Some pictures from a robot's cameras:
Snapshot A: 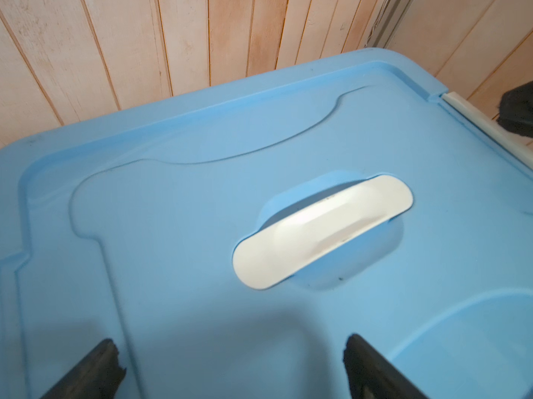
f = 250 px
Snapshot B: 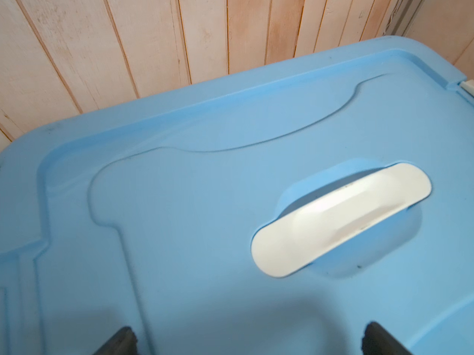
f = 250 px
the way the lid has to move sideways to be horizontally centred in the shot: right.
